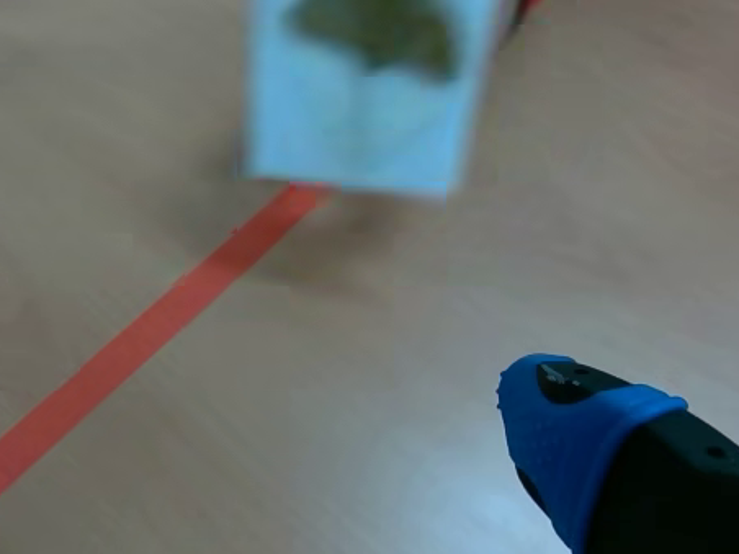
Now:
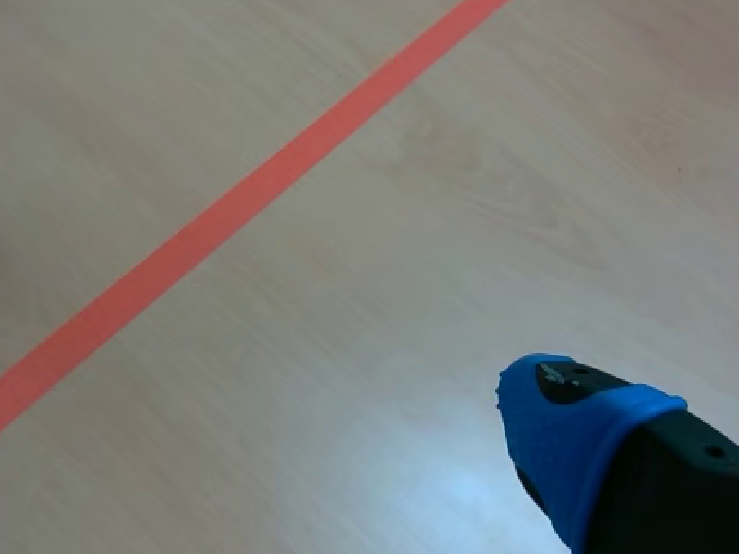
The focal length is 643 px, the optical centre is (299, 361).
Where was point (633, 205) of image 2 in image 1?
[654, 216]
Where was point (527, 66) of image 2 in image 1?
[540, 83]
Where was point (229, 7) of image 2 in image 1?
[244, 42]
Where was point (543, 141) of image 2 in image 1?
[559, 157]
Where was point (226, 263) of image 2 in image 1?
[248, 292]
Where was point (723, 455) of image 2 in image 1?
on the gripper
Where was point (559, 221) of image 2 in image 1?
[579, 236]
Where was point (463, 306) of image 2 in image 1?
[485, 325]
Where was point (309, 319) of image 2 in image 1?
[332, 343]
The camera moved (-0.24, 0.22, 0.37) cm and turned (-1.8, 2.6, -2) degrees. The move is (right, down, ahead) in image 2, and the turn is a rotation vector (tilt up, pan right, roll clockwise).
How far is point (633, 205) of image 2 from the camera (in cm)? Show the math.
Same point in image 1: (654, 216)
Lens distortion: small
Without the rotation = (654, 216) rotated by (1.8, -2.6, 2) degrees = (624, 210)
Parallax in x = 624 − 633 = -9 px, too small to triangulate
Estimated depth ≈ 36.5 cm
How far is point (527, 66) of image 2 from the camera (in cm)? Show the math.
Same point in image 1: (540, 83)
Lens distortion: small
Without the rotation = (540, 83) rotated by (1.8, -2.6, 2) degrees = (520, 72)
Parallax in x = 520 − 527 = -7 px, too small to triangulate
Estimated depth ≈ 40.1 cm
